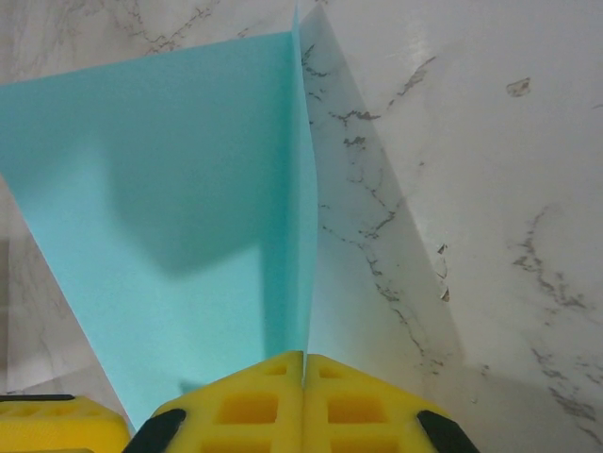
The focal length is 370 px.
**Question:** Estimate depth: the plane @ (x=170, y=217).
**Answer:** 115 mm

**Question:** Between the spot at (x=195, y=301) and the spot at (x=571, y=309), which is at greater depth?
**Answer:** the spot at (x=195, y=301)

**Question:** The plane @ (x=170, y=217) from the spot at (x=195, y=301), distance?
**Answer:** 30 mm

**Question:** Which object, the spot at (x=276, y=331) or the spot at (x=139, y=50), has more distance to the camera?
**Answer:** the spot at (x=139, y=50)

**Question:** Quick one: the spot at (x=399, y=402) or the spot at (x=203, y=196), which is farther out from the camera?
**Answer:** the spot at (x=203, y=196)

